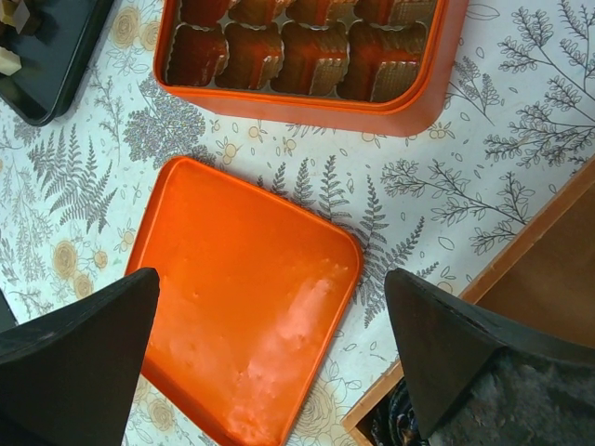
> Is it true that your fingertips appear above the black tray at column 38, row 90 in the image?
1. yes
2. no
2. no
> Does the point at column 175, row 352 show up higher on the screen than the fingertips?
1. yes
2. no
2. no
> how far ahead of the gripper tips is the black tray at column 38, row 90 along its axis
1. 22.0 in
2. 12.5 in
2. 12.5 in
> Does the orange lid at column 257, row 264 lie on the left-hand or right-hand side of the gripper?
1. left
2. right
1. left
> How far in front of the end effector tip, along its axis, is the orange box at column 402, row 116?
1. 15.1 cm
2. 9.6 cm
2. 9.6 cm
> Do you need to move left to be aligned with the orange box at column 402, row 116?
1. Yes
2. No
2. No
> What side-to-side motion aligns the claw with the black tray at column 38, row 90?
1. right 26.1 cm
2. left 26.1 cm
2. left 26.1 cm
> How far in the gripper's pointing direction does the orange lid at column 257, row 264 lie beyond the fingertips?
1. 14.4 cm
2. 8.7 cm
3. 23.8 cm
2. 8.7 cm
